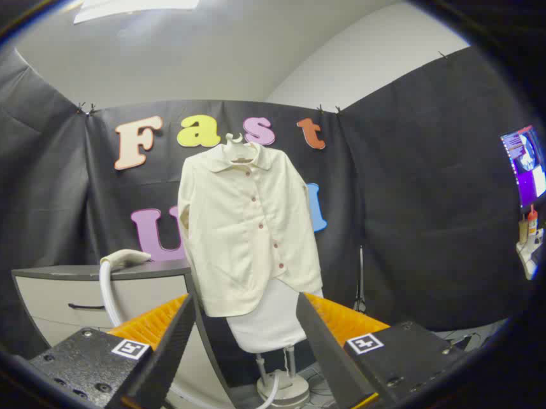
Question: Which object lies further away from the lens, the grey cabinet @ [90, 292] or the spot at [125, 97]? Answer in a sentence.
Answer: That's the spot at [125, 97].

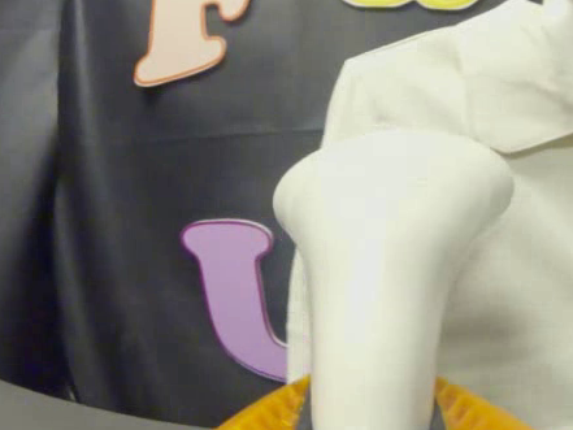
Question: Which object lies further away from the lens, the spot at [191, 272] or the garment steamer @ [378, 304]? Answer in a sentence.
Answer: That's the spot at [191, 272].

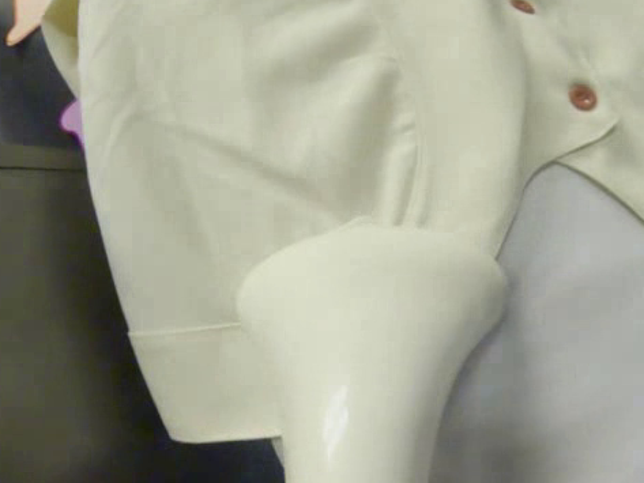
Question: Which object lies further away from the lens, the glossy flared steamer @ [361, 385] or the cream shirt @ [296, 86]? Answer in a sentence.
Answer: That's the cream shirt.

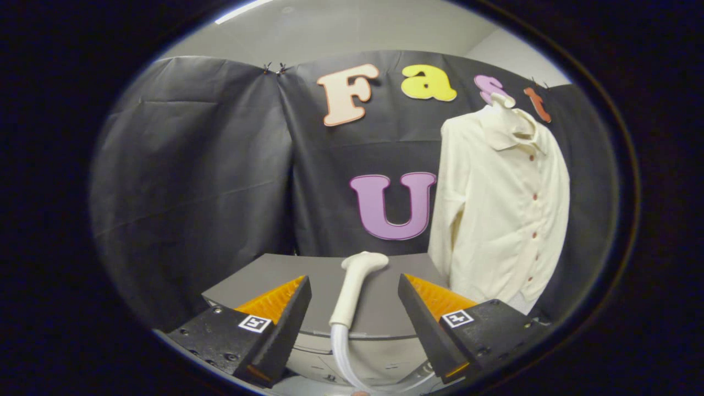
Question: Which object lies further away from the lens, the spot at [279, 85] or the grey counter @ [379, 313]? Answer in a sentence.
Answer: That's the spot at [279, 85].

